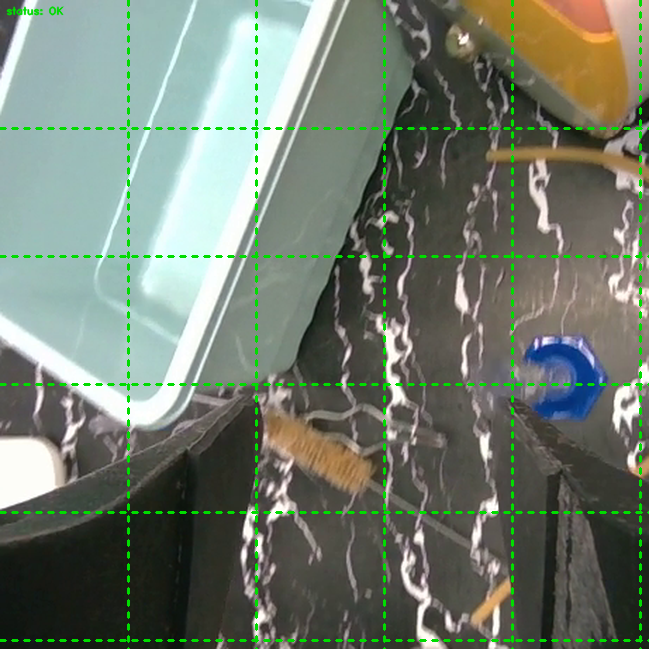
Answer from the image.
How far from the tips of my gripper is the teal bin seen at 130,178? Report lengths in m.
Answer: 0.399 m
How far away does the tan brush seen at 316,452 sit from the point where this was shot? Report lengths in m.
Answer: 0.424 m
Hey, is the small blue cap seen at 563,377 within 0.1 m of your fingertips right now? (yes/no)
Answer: no
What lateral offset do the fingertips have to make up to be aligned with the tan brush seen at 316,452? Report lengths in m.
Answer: left by 0.051 m
